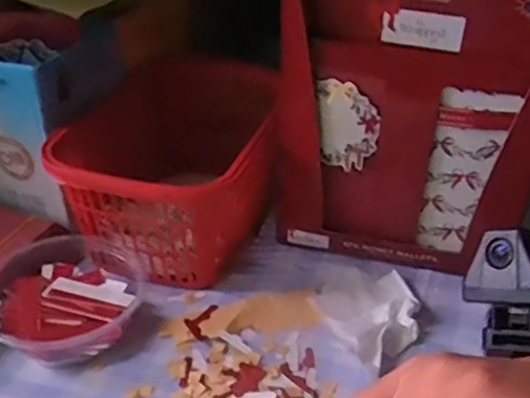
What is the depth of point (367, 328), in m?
0.484
